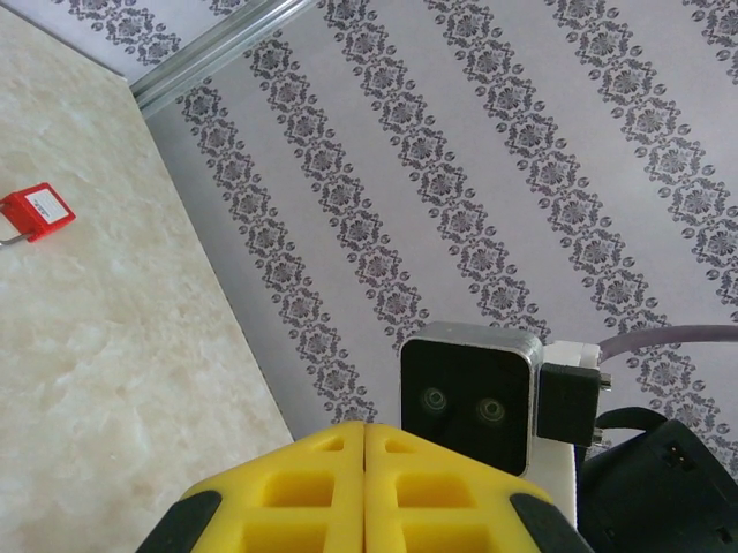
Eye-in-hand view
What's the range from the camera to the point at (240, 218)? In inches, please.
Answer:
27.6 in.
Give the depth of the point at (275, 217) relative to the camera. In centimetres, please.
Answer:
The camera is 69.0 cm from the point at (275, 217).
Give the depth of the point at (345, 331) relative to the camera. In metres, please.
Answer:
About 0.667 m from the camera.
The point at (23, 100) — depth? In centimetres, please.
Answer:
It's roughly 45.1 cm from the lens.
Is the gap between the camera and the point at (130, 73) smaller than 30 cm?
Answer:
no
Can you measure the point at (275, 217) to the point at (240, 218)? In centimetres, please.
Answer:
approx 5.7 cm
